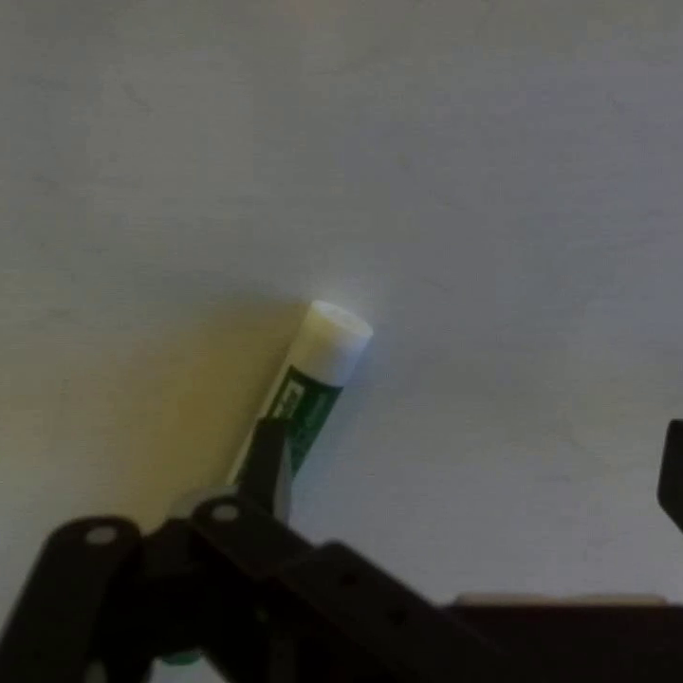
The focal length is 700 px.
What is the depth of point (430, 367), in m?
0.200
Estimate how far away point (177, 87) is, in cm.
17.6
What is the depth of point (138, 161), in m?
0.181
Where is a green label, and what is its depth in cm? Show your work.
Position in the image: (304, 399)
Edge pixels: (270, 406), (319, 431)
Span in pixels = √((319 − 270)² + (431 − 406)²) = 55 px
Physical span ≈ 1.5 cm
Depth = focal length × physical span / span in pixels = 700 × 1.5 / 55 = 19.1 cm
